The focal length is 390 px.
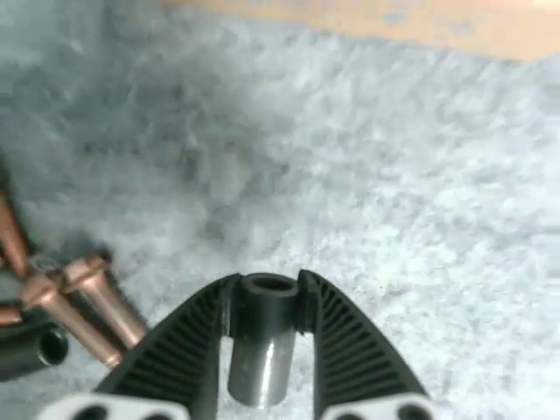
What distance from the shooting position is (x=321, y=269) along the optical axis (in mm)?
164

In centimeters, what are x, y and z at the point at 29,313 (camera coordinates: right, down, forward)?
(-11.0, 4.3, 16.6)

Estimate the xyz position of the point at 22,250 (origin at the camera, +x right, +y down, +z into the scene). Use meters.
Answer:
(-0.109, 0.017, 0.161)

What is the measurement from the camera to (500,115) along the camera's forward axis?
0.15 meters

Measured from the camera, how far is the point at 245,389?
117 mm

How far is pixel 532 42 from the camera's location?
125 millimetres

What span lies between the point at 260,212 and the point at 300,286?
0.05 m

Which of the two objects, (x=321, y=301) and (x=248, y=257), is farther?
(x=248, y=257)

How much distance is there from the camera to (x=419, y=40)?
0.462ft

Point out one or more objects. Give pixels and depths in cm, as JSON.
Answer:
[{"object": "grey carpeted tabletop", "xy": [420, 175], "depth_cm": 15.8}]

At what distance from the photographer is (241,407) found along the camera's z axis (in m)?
0.17

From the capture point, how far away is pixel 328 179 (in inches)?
6.24

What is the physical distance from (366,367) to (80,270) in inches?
4.77

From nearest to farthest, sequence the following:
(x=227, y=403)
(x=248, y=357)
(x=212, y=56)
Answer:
(x=248, y=357), (x=212, y=56), (x=227, y=403)

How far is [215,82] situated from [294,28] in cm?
3.7

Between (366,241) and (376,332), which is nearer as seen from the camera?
(376,332)

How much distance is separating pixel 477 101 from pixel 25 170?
0.18 meters

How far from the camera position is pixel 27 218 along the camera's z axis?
16.2cm
